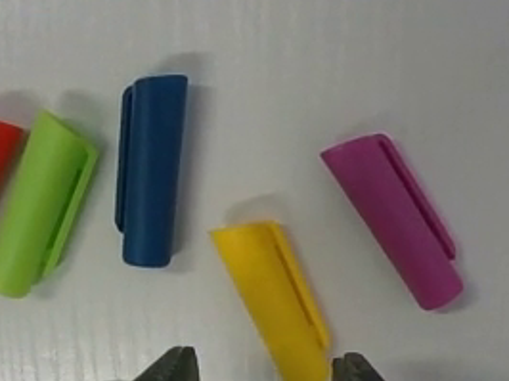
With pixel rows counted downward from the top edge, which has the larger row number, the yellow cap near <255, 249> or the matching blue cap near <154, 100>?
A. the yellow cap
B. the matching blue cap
A.
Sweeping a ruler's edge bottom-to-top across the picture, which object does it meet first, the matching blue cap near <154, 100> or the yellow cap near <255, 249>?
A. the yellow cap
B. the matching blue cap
A.
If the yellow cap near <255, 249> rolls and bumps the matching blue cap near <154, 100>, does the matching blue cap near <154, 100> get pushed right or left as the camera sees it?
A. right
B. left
B.
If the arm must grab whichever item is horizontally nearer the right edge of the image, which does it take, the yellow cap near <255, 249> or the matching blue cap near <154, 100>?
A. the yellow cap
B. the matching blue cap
A.
